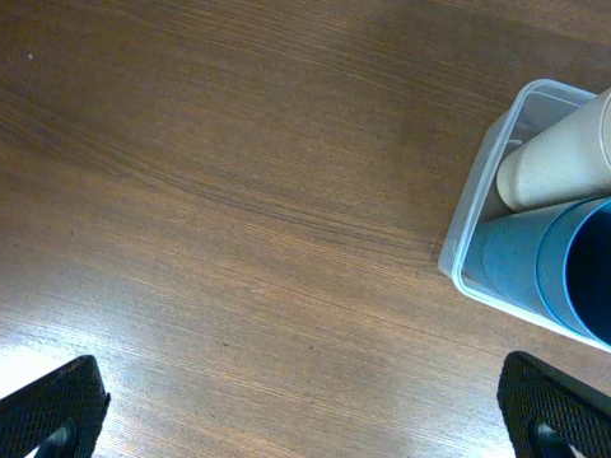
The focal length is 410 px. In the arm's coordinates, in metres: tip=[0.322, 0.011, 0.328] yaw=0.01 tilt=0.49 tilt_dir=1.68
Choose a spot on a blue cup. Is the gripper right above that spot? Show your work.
Blue cup: at (598, 261)
Where the gripper would land: (323, 272)
Gap right in the image ≈ 0.214 m
Gap up in the image ≈ 0.018 m
Image right, in the arm's axes = (cos(yaw), sin(yaw)) = (cos(0.01), sin(0.01)) = (1.000, 0.010)
Image up, in the arm's axes = (-sin(yaw), cos(yaw)) = (-0.010, 1.000)
Move = gap right × image right + gap up × image up = 0.214 × (1.000, 0.010) + 0.018 × (-0.010, 1.000) = (0.214, 0.020) m
Goal = tip + move = (0.322, 0.011) + (0.214, 0.020) = (0.536, 0.031) m
Length of the move = √(0.214² + 0.020²) = 0.215 m
Lined up (within 0.02 m)? 0.215 ≥ 0.02, so no
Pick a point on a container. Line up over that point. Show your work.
Container: at (547, 101)
Where the gripper would land: (323, 272)
Gap right in the image ≈ 0.182 m
Gap up in the image ≈ 0.146 m
Image right, in the arm's axes = (cos(yaw), sin(yaw)) = (cos(0.01), sin(0.01)) = (1.000, 0.010)
Image up, in the arm's axes = (-sin(yaw), cos(yaw)) = (-0.010, 1.000)
Move = gap right × image right + gap up × image up = 0.182 × (1.000, 0.010) + 0.146 × (-0.010, 1.000) = (0.181, 0.148) m
Goal = tip + move = (0.322, 0.011) + (0.181, 0.148) = (0.503, 0.159) m
Length of the move = √(0.181² + 0.148²) = 0.234 m
Lined up already (within 0.02 m)? 0.234 ≥ 0.02, so no
